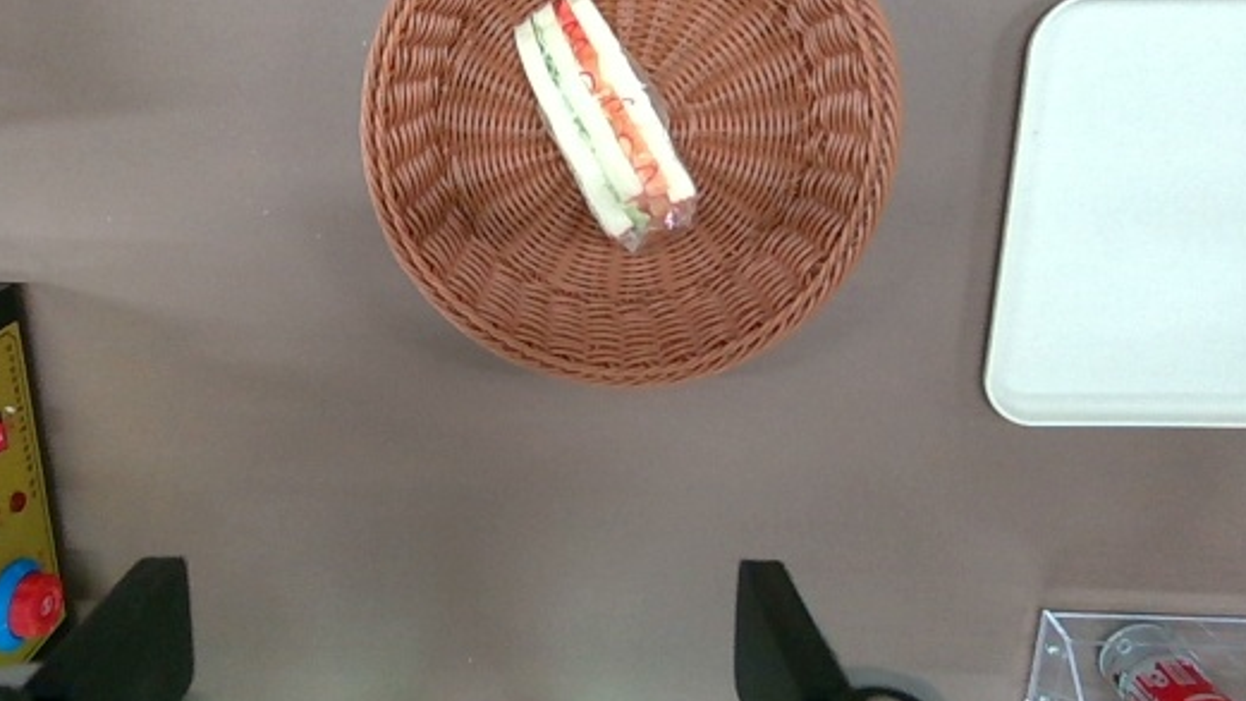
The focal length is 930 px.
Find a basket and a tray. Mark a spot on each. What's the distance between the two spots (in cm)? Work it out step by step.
Basket: at (486, 264), depth ≈ 56.9 cm
Tray: at (1156, 204), depth ≈ 55.1 cm
Gap in the image plane ≈ 40.3 cm
Depth gap = 56.9 − 55.1 = 1.8 cm
Total distance = √(gap in the image plane² + depth gap²) = √(40.3² + 1.8²) = 40.3 cm
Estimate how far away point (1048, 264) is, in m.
0.566
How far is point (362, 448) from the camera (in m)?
0.636
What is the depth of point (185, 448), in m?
0.645
